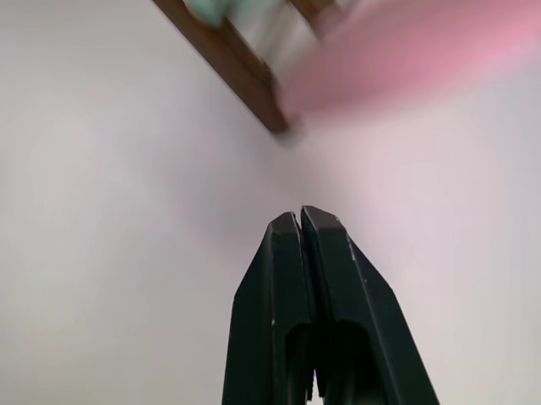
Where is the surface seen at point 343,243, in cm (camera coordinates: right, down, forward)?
(1.7, 0.9, 7.2)

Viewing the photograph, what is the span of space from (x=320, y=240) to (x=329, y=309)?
0.016 meters

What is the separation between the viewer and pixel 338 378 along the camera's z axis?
6.4cm

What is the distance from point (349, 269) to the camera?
66mm

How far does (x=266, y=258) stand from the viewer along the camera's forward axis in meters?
0.072

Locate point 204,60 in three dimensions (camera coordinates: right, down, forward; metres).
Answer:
(-0.046, -0.106, 0.248)

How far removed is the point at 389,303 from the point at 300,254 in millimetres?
20

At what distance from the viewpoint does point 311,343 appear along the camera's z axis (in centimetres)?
6.2

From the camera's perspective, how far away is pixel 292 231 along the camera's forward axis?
0.076 m

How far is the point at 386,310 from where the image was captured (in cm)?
6.3

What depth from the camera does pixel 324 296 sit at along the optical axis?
0.064 m

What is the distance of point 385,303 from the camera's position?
0.212ft

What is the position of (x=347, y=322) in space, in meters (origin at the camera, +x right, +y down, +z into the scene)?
(0.014, 0.021, 0.058)

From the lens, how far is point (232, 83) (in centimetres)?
24.1
